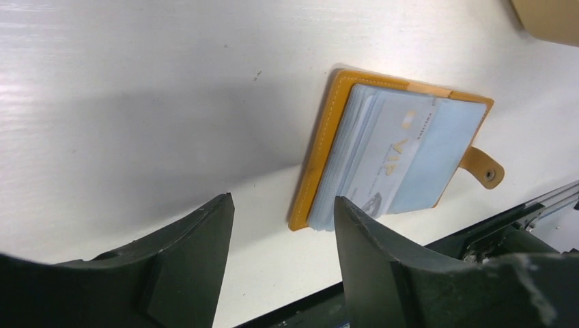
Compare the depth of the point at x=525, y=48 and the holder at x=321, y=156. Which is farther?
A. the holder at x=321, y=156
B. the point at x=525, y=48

B

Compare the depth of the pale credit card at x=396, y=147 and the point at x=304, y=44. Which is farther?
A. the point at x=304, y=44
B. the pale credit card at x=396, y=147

B

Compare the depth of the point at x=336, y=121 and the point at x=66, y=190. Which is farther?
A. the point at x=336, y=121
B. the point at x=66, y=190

A

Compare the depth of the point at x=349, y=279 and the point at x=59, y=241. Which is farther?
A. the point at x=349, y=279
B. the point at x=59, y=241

B

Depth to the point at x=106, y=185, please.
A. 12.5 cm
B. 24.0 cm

A

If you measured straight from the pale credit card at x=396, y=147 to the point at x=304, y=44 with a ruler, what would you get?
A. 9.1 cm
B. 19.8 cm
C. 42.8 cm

A

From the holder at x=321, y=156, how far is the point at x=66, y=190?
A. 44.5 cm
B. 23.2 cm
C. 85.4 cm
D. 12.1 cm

D

